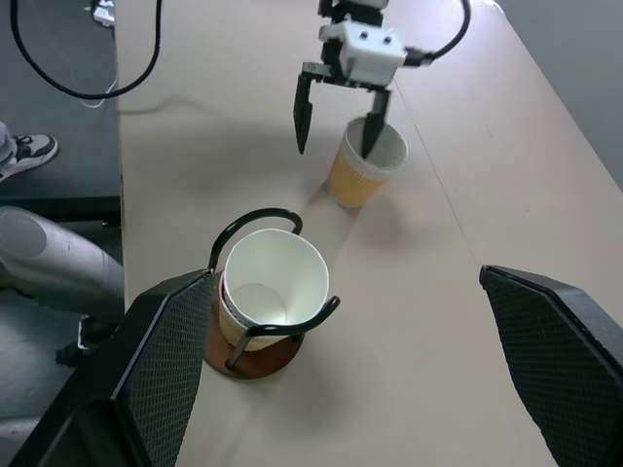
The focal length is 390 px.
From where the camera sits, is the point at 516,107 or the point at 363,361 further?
the point at 516,107

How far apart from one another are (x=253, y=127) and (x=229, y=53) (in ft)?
0.434

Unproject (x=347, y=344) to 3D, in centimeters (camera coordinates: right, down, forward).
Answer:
(4.1, 11.0, 38.2)

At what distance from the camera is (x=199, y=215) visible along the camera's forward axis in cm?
39.4

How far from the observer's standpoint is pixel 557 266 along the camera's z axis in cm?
53.9

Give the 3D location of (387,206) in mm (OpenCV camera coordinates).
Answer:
(103, -35, 486)

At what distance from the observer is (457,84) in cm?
67.6

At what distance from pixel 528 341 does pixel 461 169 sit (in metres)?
0.537

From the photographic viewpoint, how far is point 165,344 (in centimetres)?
7.1

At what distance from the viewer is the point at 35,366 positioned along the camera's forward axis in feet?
3.154

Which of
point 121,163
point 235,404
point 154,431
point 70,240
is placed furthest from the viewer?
point 70,240

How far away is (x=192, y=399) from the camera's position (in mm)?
83

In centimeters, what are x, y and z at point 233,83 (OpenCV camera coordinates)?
(-9.5, -19.7, 49.6)

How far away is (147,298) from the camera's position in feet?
0.252

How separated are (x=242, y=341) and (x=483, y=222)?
1.332 ft

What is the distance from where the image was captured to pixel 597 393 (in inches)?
2.47

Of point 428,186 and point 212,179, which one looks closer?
point 212,179

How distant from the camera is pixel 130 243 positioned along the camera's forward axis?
35.7cm

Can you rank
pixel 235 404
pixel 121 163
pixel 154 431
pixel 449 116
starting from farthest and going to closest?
1. pixel 449 116
2. pixel 121 163
3. pixel 235 404
4. pixel 154 431

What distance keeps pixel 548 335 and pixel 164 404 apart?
7.5 centimetres

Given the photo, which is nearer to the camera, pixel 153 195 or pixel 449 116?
pixel 153 195

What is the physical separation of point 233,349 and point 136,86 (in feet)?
1.067

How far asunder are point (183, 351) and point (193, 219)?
0.325 metres
